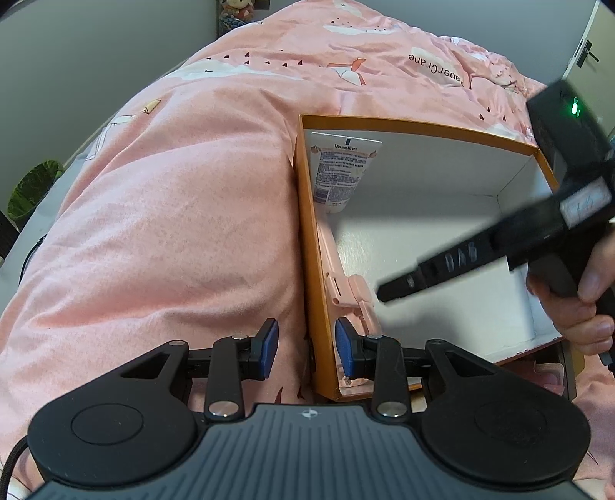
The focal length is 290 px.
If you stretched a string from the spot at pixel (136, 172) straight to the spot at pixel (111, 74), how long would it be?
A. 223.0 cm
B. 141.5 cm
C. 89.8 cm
B

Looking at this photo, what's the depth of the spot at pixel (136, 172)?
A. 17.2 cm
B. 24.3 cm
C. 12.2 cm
A

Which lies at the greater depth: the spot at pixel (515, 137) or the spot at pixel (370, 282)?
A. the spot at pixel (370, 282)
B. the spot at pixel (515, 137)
B

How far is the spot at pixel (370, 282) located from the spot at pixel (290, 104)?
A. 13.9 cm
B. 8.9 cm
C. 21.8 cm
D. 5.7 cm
C

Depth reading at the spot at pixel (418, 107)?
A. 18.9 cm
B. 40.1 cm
B

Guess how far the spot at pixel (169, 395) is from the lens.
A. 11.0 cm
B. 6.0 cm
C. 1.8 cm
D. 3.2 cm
B

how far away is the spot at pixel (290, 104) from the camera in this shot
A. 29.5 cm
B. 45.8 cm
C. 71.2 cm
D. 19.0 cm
A

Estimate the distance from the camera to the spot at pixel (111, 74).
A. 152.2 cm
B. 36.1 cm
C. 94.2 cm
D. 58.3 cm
C

